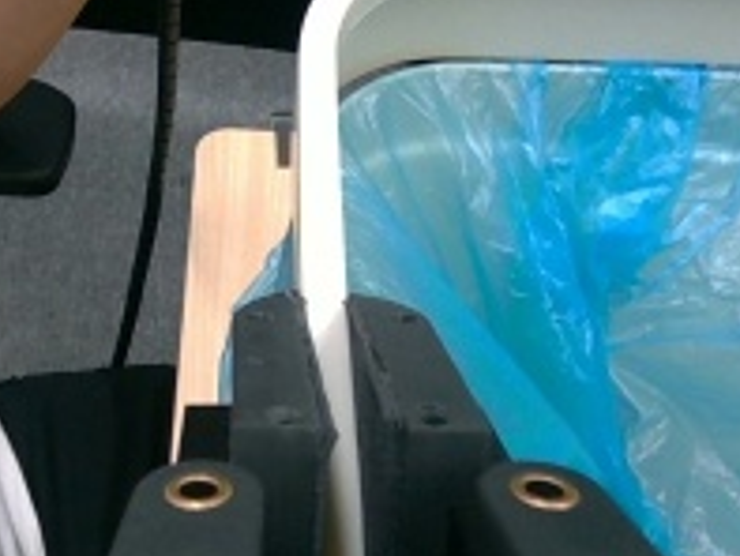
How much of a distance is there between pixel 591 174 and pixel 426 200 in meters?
0.042

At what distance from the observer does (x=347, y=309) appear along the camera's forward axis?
111mm

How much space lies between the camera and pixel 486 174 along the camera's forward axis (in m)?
0.191

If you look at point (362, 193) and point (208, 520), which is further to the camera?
point (362, 193)

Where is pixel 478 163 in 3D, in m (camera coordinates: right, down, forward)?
(0.023, -0.025, 0.189)

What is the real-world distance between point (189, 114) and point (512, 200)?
4.330ft

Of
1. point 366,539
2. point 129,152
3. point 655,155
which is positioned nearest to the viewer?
point 366,539

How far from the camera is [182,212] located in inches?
52.09

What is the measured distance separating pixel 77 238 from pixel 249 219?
2.696ft

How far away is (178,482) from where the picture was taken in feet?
0.227

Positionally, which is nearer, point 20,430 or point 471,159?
point 471,159

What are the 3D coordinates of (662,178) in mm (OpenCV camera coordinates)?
(67, -23, 203)

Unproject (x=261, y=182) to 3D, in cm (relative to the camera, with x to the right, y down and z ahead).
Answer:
(-7.6, -6.6, 56.1)

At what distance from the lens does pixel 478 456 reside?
0.076 meters

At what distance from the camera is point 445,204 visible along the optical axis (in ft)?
0.613

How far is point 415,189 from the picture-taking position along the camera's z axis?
0.598 feet

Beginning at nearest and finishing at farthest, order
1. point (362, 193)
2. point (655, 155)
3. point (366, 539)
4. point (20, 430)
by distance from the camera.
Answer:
1. point (366, 539)
2. point (362, 193)
3. point (655, 155)
4. point (20, 430)

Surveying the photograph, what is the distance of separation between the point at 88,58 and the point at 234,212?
1.121 metres

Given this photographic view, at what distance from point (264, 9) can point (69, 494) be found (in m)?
1.063

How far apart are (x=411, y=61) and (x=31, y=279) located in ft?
3.767

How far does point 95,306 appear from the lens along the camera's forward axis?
119.6 cm

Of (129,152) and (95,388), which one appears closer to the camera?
(95,388)

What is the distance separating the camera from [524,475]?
0.244 feet
